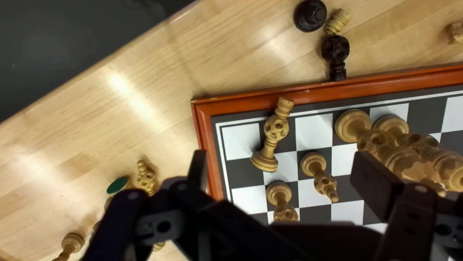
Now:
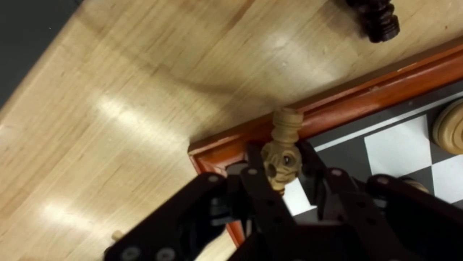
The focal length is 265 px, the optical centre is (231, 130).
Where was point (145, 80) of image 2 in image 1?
[199, 64]
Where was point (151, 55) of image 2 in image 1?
[207, 51]
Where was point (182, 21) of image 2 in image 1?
[230, 38]
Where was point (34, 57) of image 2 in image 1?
[142, 33]
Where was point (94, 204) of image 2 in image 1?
[141, 130]
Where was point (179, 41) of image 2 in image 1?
[226, 47]
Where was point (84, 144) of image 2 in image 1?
[150, 90]
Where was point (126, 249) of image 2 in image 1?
on the gripper
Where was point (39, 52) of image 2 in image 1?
[146, 30]
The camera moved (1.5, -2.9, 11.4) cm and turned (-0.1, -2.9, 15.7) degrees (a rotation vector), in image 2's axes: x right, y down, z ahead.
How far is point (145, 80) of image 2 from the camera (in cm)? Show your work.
In image 1: (199, 64)
Lens distortion: small
Without the rotation = (199, 64) rotated by (0.1, 2.9, -15.7) degrees = (196, 73)
Disparity in x = 196 - 145 = 51 px
Pixels from centre = 196 - 231 = -35 px
Depth = (focal length * move right - pixels from centre * move ahead) / disparity = (265 * 1.5 - (-35) * 11.4) / 51 = (397.5 - (-399)) / 51 = 796.5 / 51 = 15.6 cm
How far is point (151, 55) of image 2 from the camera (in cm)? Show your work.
In image 1: (207, 51)
Lens distortion: small
Without the rotation = (207, 51) rotated by (0.1, 2.9, -15.7) degrees = (200, 58)
Disparity in x = 200 - 151 = 49 px
Pixels from centre = 200 - 231 = -31 px
Depth = (focal length * move right - pixels from centre * move ahead) / disparity = (265 * 1.5 - (-31) * 11.4) / 49 = (397.5 - (-353.4)) / 49 = 750.9 / 49 = 15.3 cm
